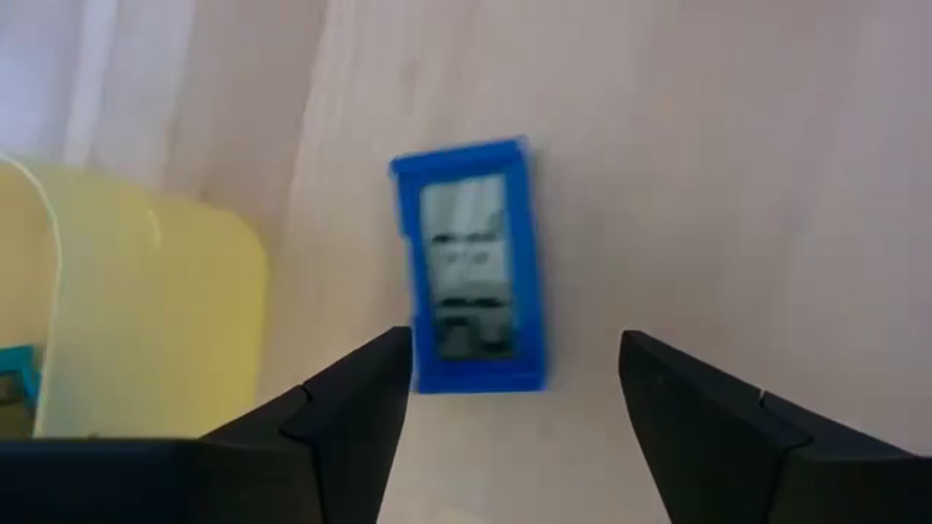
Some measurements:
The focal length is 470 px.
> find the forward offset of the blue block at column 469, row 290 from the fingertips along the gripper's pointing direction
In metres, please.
0.016 metres.
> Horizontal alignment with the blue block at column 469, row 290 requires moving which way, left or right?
Left.
